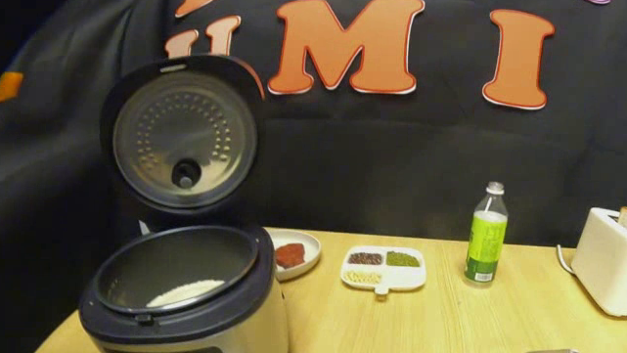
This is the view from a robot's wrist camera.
| open rice cooker pixel | [186, 314] |
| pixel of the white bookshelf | can't see any white bookshelf |
| depth at the worktop @ [412, 325] | 38.0 cm |
